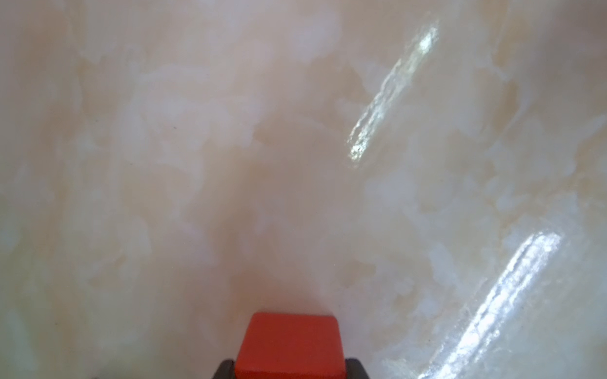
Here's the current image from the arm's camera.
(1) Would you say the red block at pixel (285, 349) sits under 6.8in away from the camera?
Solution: Yep.
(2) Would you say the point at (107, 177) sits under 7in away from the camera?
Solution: Yep.
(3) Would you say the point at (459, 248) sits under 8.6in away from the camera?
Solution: Yep.
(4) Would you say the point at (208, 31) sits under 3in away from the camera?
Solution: Nope.
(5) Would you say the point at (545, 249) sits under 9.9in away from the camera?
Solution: Yep.
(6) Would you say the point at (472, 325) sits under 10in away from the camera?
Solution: Yep.
